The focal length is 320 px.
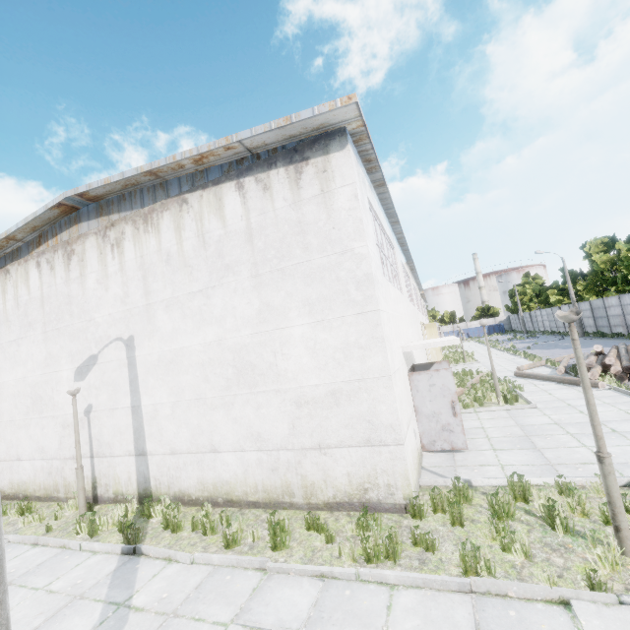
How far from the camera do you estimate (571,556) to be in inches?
171

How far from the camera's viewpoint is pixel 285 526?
627cm

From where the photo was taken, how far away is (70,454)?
9.53 metres

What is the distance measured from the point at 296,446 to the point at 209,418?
94.2 inches

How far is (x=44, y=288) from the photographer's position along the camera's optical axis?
10305mm

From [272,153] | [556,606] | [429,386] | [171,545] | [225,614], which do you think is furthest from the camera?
[429,386]

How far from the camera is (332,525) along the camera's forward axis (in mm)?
6047

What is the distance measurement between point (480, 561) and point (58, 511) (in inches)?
424

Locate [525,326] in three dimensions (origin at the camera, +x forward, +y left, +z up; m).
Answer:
(56.34, -37.59, -2.02)

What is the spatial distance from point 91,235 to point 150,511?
7945mm

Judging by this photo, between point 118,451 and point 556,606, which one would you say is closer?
point 556,606

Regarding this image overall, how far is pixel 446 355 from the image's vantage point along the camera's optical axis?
34.7 m

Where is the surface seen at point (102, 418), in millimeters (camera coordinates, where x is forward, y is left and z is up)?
(9094, 6124, -2998)

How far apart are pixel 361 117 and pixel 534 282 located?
65.9 metres

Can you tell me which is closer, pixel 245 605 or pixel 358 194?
pixel 245 605

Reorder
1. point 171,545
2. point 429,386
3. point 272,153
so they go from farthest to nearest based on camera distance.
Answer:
point 429,386 > point 272,153 > point 171,545

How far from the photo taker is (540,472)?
674 cm

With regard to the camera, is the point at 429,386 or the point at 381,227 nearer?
the point at 429,386

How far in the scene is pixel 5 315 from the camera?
1104 cm

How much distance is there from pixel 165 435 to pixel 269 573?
463 centimetres

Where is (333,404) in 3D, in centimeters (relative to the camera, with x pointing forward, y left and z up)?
(664, -38, -188)

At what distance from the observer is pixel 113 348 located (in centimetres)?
905

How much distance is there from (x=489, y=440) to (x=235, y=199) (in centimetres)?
956
